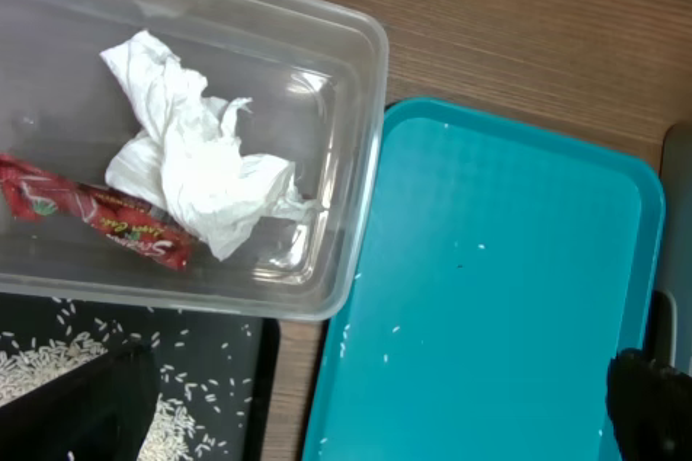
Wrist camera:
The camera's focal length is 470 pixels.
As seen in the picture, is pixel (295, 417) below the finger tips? Yes.
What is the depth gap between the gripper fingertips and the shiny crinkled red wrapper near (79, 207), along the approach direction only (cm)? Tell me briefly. About 19.3 cm along the axis.
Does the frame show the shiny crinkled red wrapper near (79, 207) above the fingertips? Yes.
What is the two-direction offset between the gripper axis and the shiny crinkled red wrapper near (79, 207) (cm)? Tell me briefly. It's 19.4 cm to the left and 6.2 cm down.
